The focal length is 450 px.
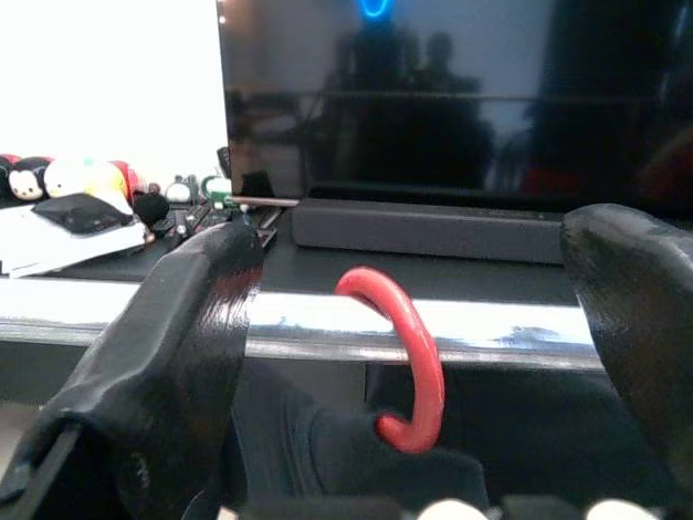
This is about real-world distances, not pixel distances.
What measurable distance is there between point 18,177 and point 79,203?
290 millimetres

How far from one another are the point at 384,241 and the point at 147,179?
2.153 feet

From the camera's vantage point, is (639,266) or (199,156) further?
(199,156)

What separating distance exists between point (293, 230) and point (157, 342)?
754 mm

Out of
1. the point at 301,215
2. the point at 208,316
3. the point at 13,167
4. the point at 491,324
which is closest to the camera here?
the point at 208,316

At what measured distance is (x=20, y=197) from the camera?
40.97 inches

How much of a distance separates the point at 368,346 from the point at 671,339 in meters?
0.076

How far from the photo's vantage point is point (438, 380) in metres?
0.119

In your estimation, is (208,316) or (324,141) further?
(324,141)

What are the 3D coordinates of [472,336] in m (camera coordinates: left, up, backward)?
(-0.035, -0.021, -0.124)

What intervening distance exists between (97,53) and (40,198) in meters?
0.363

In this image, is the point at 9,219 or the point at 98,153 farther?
the point at 98,153

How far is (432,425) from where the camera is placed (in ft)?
0.391

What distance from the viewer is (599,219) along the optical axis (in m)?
0.087

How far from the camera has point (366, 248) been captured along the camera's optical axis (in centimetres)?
80.1

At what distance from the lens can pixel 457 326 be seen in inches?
4.93

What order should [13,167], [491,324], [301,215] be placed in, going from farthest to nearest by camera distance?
[13,167], [301,215], [491,324]

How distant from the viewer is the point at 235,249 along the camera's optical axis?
0.086 m

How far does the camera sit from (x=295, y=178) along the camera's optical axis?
0.887m

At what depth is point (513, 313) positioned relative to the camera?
0.415 ft

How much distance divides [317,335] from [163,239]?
2.586 feet

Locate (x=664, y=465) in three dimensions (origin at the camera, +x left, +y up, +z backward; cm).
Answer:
(-5.1, -3.3, -7.1)

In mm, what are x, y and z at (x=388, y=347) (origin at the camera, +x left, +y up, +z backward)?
(-12, -25, -128)
